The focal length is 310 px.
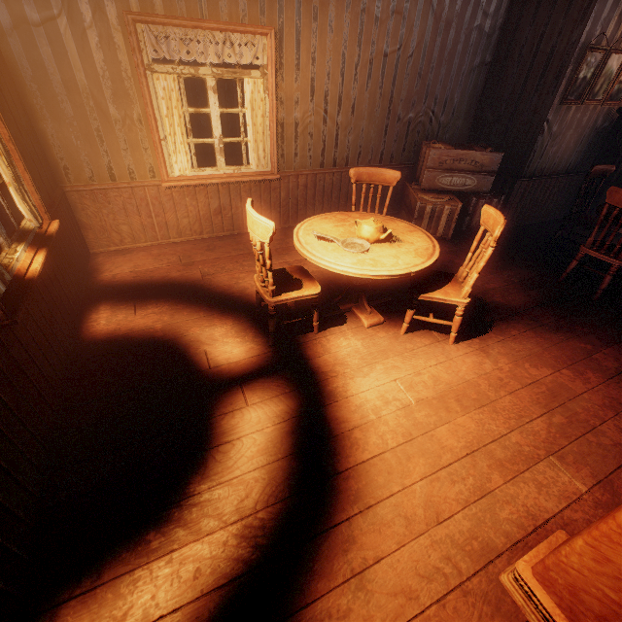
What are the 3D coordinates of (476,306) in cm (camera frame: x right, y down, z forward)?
(192, -5, 360)

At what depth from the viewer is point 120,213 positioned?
4.05 m

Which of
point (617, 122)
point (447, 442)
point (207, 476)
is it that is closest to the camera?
point (207, 476)

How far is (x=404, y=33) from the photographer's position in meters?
4.30

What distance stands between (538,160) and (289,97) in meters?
4.10

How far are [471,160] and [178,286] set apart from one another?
4584 mm

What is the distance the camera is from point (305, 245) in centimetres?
283

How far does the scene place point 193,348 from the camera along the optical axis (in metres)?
2.86

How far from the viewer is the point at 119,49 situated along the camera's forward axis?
324 cm

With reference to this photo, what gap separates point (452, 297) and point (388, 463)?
152cm

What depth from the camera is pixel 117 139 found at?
365 centimetres

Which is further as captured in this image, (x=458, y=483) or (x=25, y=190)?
(x=25, y=190)

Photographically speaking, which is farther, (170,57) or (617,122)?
(617,122)

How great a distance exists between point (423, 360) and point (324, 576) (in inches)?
72.6

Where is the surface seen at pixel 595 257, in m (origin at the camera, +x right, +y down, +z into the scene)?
(3.38, -0.64, 3.69)

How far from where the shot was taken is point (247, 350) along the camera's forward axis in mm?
2871

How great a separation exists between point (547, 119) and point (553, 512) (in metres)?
5.29

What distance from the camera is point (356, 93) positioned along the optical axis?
4484mm

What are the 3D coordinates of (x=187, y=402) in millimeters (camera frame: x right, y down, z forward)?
(-954, 707, 2395)

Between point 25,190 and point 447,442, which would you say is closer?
point 447,442

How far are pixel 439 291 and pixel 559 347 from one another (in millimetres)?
1430

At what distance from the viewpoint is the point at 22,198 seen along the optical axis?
249cm

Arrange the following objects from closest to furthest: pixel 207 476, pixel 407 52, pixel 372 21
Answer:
1. pixel 207 476
2. pixel 372 21
3. pixel 407 52
